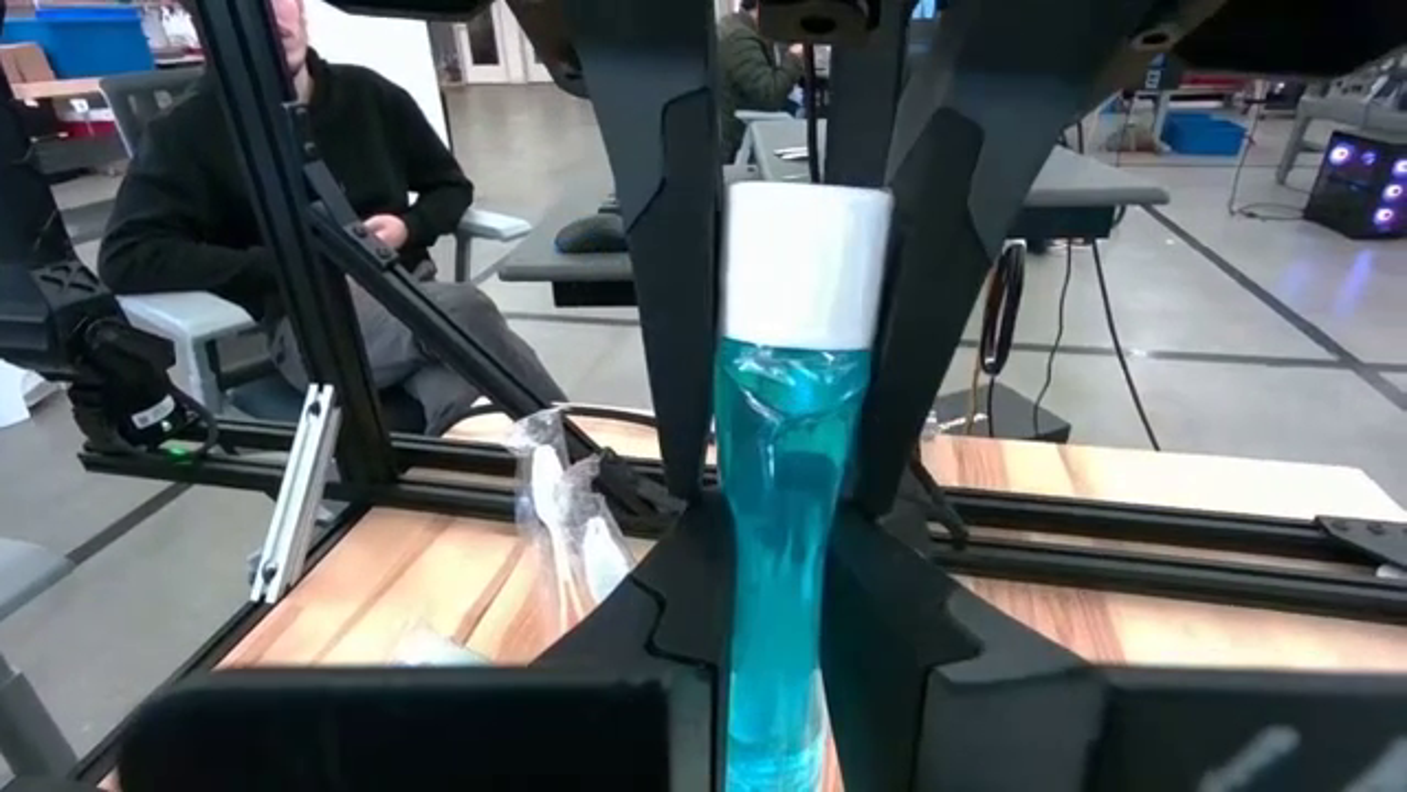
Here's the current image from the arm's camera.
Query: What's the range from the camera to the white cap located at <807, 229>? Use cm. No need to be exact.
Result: Roughly 8 cm.
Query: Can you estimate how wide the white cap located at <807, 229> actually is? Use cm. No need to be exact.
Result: Roughly 2 cm.
